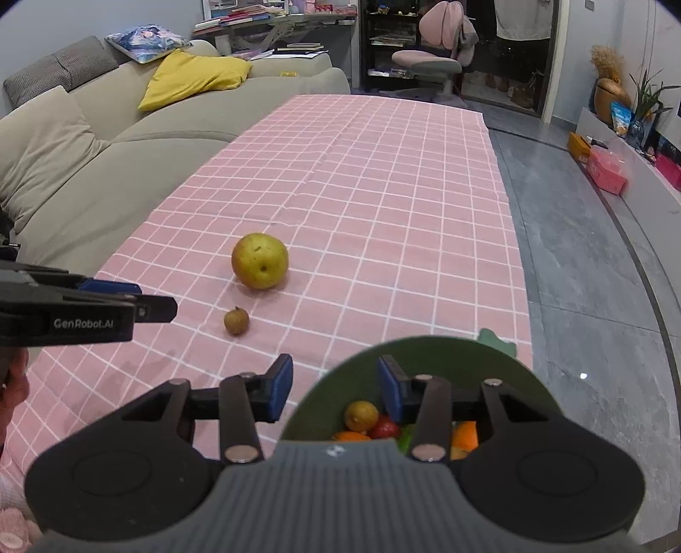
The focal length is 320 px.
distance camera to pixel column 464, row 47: 155.4 cm
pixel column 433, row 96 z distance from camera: 197.4 cm
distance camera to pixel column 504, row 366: 20.1 cm
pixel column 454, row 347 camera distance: 21.4 cm
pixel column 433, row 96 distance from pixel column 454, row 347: 236.2 cm
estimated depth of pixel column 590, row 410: 59.0 cm
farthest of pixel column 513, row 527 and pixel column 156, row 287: Pixel column 156, row 287
